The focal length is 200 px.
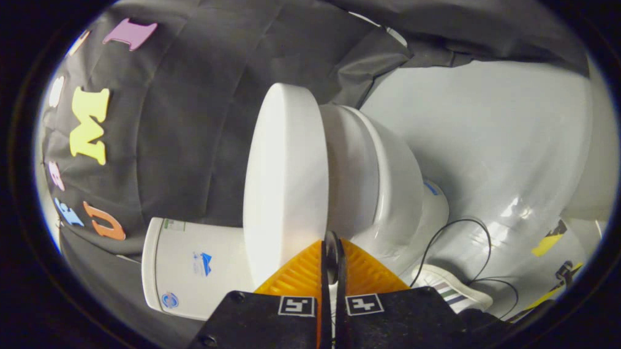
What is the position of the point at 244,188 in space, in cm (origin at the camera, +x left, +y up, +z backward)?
(38.1, -9.3, -108.5)

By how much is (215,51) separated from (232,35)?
10.5 centimetres

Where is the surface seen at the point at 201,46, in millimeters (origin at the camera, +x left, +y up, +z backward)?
(487, 603, -554)

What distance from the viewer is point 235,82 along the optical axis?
742mm

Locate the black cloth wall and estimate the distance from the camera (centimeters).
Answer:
[190,124], 75.6 centimeters

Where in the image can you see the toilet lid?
(285, 185)

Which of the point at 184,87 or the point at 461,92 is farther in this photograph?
the point at 184,87

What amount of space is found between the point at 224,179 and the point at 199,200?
217mm

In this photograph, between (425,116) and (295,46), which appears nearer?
(425,116)

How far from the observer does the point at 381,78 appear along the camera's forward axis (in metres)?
0.846

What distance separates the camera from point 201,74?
645 millimetres

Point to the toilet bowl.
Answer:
[389, 185]

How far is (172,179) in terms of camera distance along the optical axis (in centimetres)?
84.1

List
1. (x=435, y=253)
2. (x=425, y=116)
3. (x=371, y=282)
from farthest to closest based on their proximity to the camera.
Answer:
(x=425, y=116) → (x=435, y=253) → (x=371, y=282)

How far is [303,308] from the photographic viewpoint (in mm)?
63

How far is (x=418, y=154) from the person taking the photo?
58.7cm

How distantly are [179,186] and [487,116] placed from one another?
1.335 meters

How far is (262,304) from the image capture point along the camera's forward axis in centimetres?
6.5

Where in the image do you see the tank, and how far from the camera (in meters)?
(193, 268), 0.386 meters

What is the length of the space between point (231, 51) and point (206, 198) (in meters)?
0.866

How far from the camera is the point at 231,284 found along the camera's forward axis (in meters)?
0.397
